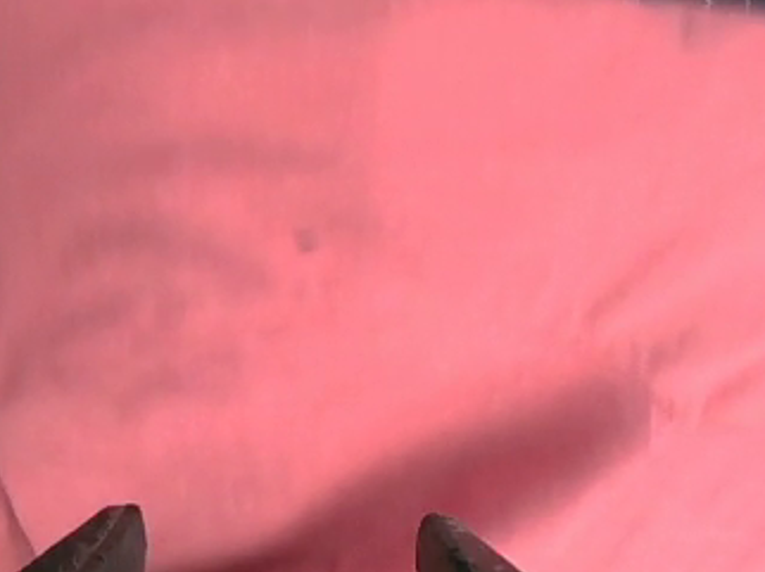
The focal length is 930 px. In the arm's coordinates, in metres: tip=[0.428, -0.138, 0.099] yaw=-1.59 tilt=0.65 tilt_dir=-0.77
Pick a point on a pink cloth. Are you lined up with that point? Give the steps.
Pink cloth: at (257, 231)
Going straight down, the gripper lands at: (124, 373)
Offset right in the picture ≈ 0.033 m
Offset up in the picture ≈ 0.031 m
Picture right, in the arm's axes = (cos(yaw), sin(yaw)) = (cos(-1.59), sin(-1.59)) = (-0.019, -1.000)
Picture up, in the arm's axes = (-sin(yaw), cos(yaw)) = (1.000, -0.019)
Move = offset right * picture right + offset up * picture up = 0.033 * (-0.019, -1.000) + 0.031 * (1.000, -0.019) = (0.030, -0.034) m
Target = tip + move = (0.428, -0.138) + (0.030, -0.034) = (0.458, -0.172) m
Length of the move = sqrt(0.030^2 + (-0.034)^2) = 0.045 m
Lined up (within 0.02 m)? 0.045 >= 0.02, so no
